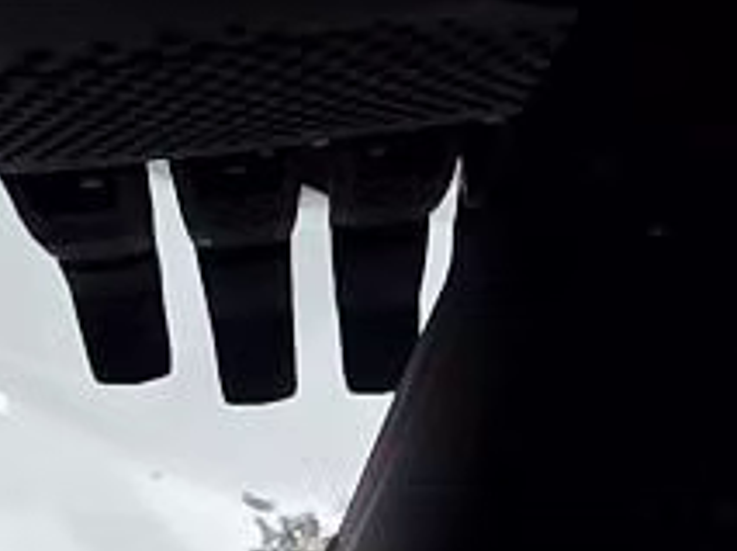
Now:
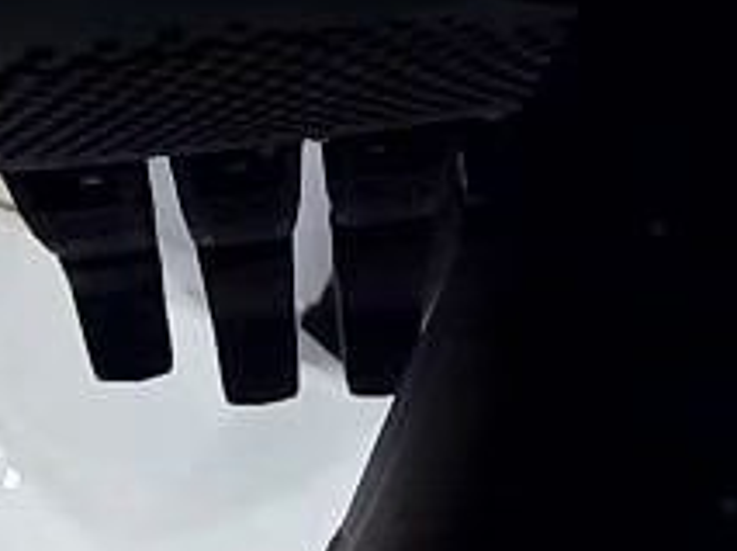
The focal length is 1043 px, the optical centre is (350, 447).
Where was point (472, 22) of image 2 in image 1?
on the gripper
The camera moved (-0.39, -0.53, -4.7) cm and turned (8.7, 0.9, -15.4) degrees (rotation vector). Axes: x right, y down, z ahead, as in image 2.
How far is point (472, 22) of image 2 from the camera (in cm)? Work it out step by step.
Match in image 1: it moves with the camera, so can't triangulate
Estimated depth ≈ 6.1 cm
